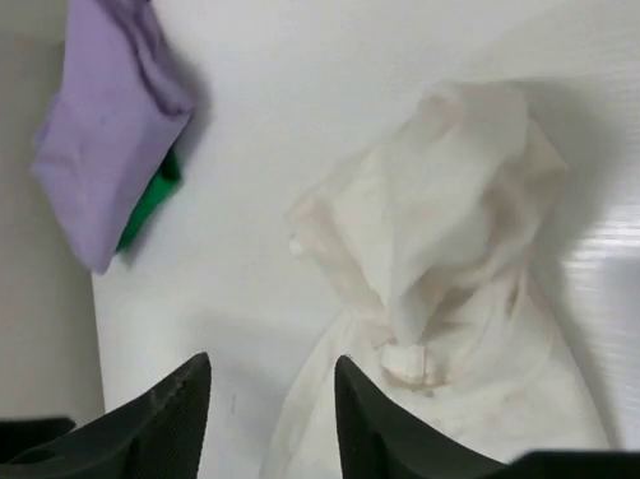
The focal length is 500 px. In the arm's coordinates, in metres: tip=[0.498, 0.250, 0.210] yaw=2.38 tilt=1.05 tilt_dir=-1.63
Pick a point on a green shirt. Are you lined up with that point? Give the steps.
Green shirt: at (145, 204)
Where the gripper would land if it went straight down: (515, 309)
Offset right in the image ≈ -0.390 m
Offset up in the image ≈ 0.064 m
Image right, in the arm's axes = (cos(yaw), sin(yaw)) = (cos(2.38), sin(2.38)) = (-0.724, 0.690)
Image up, in the arm's axes = (-sin(yaw), cos(yaw)) = (-0.690, -0.724)
Move = offset right * image right + offset up * image up = -0.390 * (-0.724, 0.690) + 0.064 * (-0.690, -0.724) = (0.238, -0.315) m
Goal = tip + move = (0.498, 0.250) + (0.238, -0.315) = (0.736, -0.065) m
Length of the move = sqrt(0.238^2 + (-0.315)^2) = 0.395 m
Lined up (within 0.02 m)? 0.395 >= 0.02, so no
